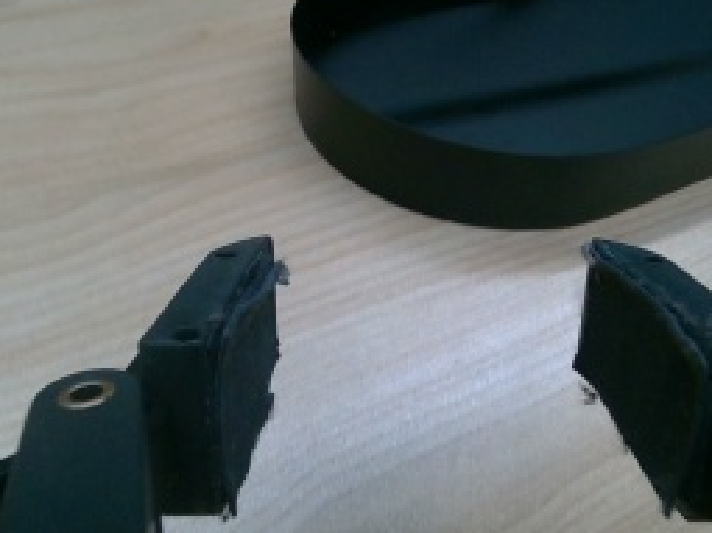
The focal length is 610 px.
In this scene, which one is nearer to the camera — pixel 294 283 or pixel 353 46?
pixel 294 283

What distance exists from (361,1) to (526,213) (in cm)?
13.7

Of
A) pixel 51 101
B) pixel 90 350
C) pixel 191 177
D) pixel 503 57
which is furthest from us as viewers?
pixel 503 57

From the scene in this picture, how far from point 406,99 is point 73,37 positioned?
14.9 centimetres

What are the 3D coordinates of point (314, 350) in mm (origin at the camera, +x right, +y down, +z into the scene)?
(-11, 22, 161)

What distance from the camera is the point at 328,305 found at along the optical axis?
171 millimetres

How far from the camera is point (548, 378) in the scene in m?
0.16

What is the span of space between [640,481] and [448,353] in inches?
2.13

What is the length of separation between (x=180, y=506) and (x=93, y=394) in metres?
0.02

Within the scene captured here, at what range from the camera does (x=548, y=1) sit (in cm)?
29.7

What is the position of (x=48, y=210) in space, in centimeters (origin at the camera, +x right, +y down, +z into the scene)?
(-9.7, -1.8, 19.2)

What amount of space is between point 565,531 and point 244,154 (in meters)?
0.15

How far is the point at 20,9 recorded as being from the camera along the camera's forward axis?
0.28 metres

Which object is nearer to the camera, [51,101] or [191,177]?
[191,177]

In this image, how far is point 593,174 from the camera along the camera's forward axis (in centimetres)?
17.8

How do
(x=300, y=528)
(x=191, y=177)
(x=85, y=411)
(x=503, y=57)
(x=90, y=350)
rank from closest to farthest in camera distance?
1. (x=85, y=411)
2. (x=300, y=528)
3. (x=90, y=350)
4. (x=191, y=177)
5. (x=503, y=57)

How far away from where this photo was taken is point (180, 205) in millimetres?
195

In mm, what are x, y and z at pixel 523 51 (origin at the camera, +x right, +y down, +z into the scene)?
(74, -95, 264)

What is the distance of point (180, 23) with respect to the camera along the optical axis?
0.28 metres

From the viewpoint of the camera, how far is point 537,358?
6.35 inches

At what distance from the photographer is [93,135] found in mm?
218

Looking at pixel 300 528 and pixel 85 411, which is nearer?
pixel 85 411

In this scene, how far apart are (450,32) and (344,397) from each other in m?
0.19
